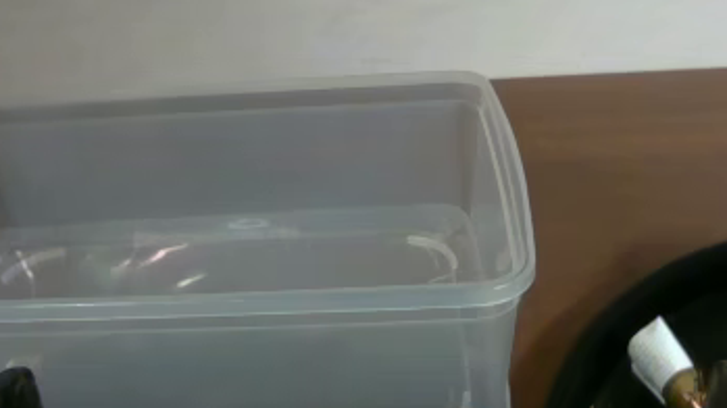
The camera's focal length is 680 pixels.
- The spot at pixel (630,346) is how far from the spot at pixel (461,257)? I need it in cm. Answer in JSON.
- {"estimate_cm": 12.0}
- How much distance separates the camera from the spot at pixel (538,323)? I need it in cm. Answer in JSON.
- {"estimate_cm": 35.1}
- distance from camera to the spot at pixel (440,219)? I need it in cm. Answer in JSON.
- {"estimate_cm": 42.1}
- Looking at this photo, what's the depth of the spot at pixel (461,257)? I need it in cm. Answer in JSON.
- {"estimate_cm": 39.5}
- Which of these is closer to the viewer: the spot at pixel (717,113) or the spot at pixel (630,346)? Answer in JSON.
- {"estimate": "spot at pixel (630,346)"}
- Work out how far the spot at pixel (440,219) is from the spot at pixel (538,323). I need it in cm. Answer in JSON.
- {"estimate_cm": 9.7}
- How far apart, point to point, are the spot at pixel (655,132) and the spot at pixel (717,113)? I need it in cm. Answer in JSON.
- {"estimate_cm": 6.4}
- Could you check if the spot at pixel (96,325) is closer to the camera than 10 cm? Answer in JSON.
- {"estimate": false}
